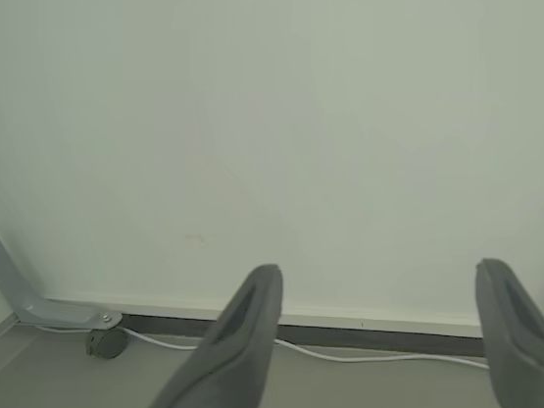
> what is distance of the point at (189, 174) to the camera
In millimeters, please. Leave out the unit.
734
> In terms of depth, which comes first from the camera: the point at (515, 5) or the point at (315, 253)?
point at (515, 5)
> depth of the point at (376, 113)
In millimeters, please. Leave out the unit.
576
